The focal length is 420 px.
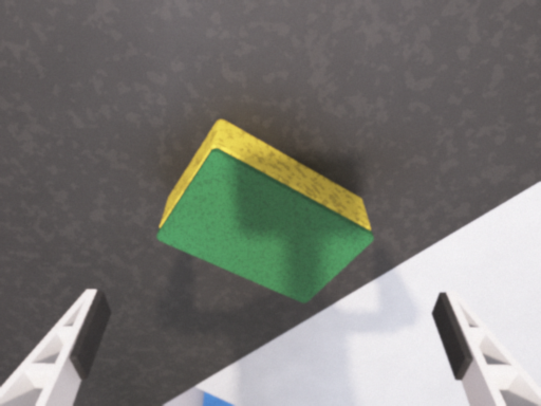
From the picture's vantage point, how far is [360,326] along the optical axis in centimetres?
32.0

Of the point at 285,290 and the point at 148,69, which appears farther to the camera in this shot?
the point at 285,290

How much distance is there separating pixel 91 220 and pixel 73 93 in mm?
81

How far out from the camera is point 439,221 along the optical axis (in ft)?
0.845

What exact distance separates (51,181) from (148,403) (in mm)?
245

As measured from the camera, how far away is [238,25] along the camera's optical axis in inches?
7.38

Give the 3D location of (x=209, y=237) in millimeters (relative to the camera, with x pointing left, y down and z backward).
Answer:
(31, 18, -216)

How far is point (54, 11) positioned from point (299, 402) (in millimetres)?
356

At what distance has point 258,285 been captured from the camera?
29.1 cm

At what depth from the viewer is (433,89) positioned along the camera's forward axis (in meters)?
0.206

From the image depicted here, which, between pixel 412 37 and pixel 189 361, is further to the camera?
pixel 189 361

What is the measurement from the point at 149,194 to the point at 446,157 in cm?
16.7

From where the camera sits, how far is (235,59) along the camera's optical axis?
197mm

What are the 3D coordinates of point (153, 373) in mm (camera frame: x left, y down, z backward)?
(98, 144, -355)

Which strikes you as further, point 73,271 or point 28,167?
point 73,271

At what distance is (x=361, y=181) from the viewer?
9.41 inches

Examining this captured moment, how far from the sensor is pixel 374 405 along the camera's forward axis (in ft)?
1.288
